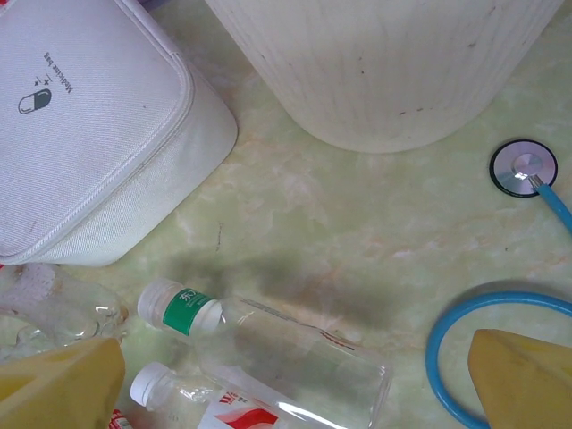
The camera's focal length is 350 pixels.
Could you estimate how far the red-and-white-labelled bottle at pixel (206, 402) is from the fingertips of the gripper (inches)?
~7.8 inches
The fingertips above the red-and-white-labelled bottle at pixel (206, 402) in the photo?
yes
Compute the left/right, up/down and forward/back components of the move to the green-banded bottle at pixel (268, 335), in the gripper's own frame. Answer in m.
left: 0.016 meters / down: 0.112 meters / forward: 0.122 meters
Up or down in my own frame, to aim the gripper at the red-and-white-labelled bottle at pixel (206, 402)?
down
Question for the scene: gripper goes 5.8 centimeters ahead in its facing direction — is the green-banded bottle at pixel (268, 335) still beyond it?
yes
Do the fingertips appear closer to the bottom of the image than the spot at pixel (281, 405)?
no
